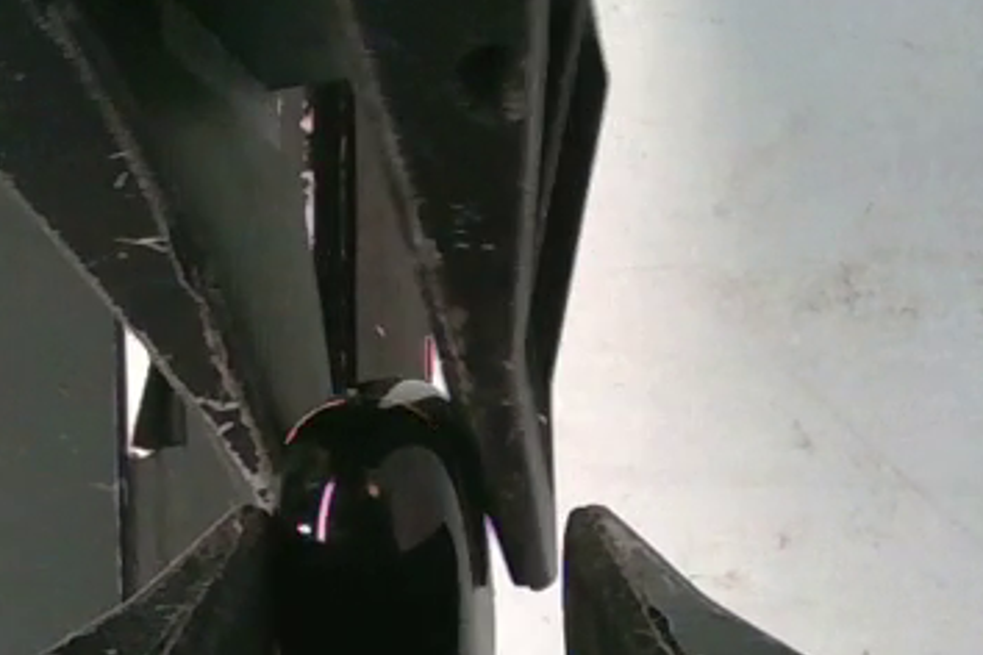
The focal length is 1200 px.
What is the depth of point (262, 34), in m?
0.161
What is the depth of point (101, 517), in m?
0.356
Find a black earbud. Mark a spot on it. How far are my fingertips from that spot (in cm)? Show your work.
Where the fingertips would meet: pixel (417, 528), depth ≈ 14.9 cm
Black earbud: pixel (384, 603), depth ≈ 13.4 cm
Forward = object depth − fingertip depth = 13.4 − 14.9 = -1.5 cm
Right of the fingertips ≈ -0.4 cm
Down from the fingertips ≈ 0.7 cm
Straight-line distance = √(forward² + right² + down²) = √((-1.5)² + (-0.4)² + 0.7²) = 1.7 cm
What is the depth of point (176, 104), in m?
0.136
